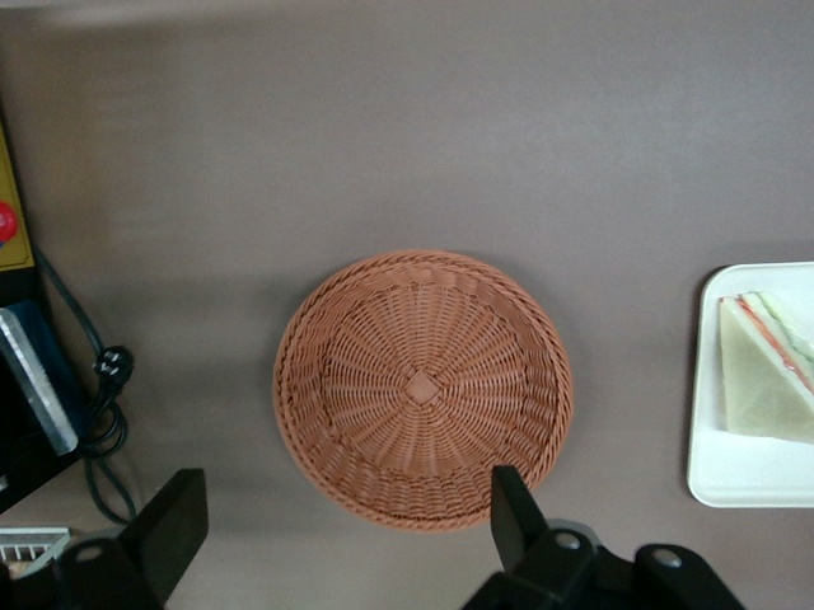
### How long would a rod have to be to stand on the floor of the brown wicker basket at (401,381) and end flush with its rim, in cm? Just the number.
4.4

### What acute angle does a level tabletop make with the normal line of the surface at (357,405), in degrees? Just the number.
88

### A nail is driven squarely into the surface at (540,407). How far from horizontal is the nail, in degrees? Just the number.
36

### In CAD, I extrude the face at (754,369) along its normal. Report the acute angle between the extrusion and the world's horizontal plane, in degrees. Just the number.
16

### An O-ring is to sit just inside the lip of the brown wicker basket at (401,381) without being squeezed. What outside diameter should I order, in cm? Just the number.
27.3

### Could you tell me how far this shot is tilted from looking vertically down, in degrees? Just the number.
13

